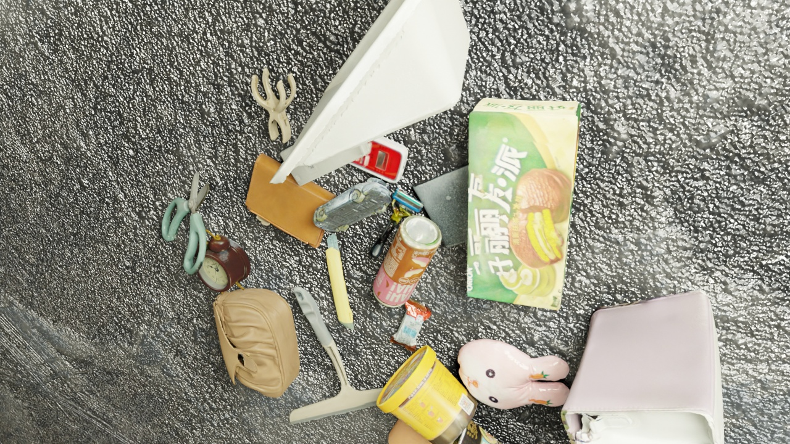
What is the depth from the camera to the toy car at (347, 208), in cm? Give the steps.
Edge pixels: (314, 225), (388, 188)
True size parallel to the image plane ≈ 11.4 cm
Size in pixels = sqrt((388 - 314)^2 + (225 - 188)^2) = 83 px
Focal length ≈ 570 px
Distance = focal length * true size / size in pixels = 570 * 11.4 / 83 = 78.3 cm
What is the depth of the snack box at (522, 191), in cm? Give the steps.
Edge pixels: (525, 100), (517, 304)
True size parallel to the image plane ≈ 23.7 cm
Size in pixels = sqrt((525 - 517)^2 + (304 - 100)^2) = 204 px
Distance = focal length * true size / size in pixels = 570 * 23.7 / 204 = 66.2 cm
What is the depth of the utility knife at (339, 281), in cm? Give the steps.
Edge pixels: (329, 234), (348, 328)
True size parallel to the image plane ≈ 15.3 cm
Size in pixels = sqrt((348 - 329)^2 + (328 - 234)^2) = 96 px
Distance = focal length * true size / size in pixels = 570 * 15.3 / 96 = 90.8 cm
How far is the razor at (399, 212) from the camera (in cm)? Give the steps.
Edge pixels: (421, 202), (370, 254)
True size parallel to the image plane ≈ 10.2 cm
Size in pixels = sqrt((421 - 370)^2 + (254 - 202)^2) = 73 px
Distance = focal length * true size / size in pixels = 570 * 10.2 / 73 = 79.6 cm
